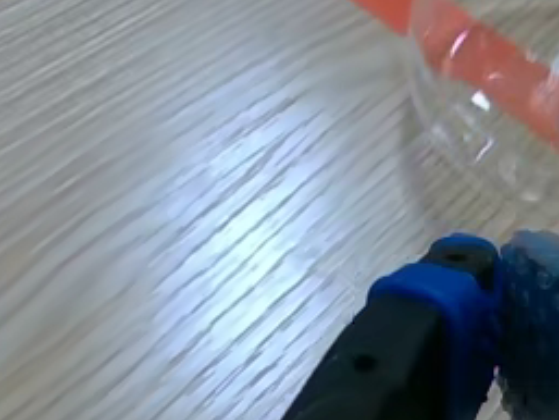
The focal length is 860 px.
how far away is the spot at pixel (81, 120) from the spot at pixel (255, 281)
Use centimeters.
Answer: 5.6 centimeters
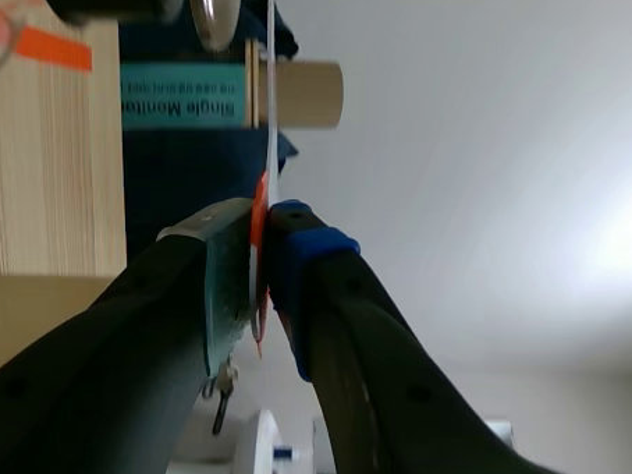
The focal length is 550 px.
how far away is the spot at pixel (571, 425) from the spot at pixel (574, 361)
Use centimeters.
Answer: 30.0 centimeters
